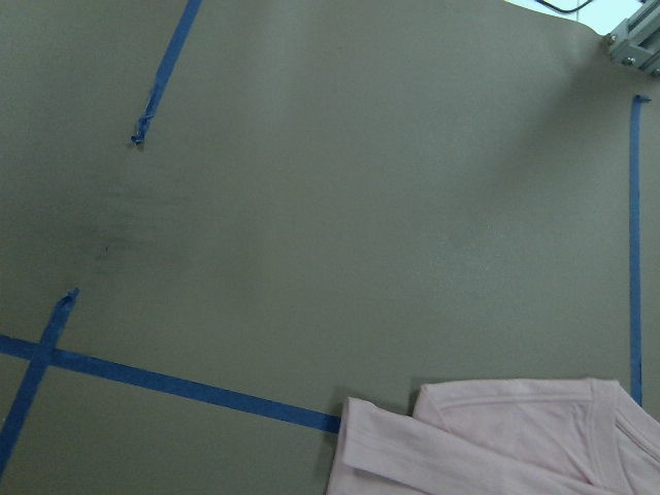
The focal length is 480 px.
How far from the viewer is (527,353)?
0.34 metres

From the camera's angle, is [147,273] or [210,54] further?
[210,54]

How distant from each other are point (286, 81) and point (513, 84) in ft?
0.66

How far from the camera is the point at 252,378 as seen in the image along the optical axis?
0.30 meters

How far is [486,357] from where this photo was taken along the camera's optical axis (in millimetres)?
338

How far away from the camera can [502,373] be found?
337mm

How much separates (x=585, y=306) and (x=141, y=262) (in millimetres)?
324

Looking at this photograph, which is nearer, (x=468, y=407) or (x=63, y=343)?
(x=63, y=343)

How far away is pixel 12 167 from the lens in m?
0.31

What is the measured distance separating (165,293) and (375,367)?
145mm

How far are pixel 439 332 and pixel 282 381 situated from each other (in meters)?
0.12

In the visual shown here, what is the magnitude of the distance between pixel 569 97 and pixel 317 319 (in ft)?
1.01

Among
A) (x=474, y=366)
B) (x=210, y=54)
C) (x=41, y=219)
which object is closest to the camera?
(x=41, y=219)

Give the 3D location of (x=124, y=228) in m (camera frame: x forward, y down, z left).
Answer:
(0.312, -0.014, 0.134)

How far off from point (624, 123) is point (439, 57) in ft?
0.60

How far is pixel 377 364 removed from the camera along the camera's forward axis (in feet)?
1.05

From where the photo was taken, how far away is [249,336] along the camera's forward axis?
1.008 feet

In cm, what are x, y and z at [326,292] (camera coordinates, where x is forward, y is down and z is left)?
(32.7, 2.9, 0.3)

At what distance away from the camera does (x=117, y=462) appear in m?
0.27

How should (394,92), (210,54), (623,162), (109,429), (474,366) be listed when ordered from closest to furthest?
1. (109,429)
2. (474,366)
3. (210,54)
4. (394,92)
5. (623,162)

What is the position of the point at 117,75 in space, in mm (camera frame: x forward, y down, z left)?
(343, -125, 153)

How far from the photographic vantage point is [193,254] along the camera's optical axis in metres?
0.32

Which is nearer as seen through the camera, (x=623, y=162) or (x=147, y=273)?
(x=147, y=273)
